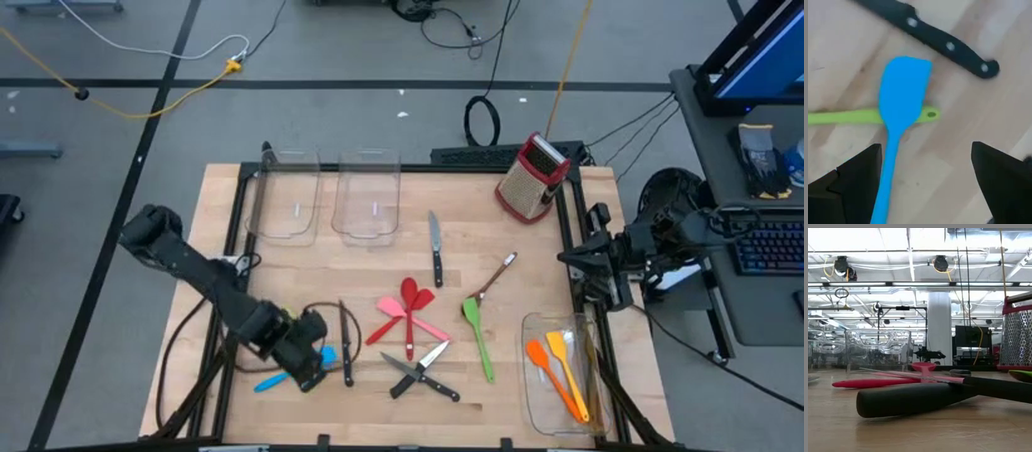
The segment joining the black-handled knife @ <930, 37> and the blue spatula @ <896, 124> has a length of 8.2 cm.
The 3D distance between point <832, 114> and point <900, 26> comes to 9.9 cm.
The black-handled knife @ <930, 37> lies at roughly 17.6 cm from the camera.
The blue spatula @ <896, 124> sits 18.3 cm from the camera.
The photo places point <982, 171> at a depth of 9.5 cm.
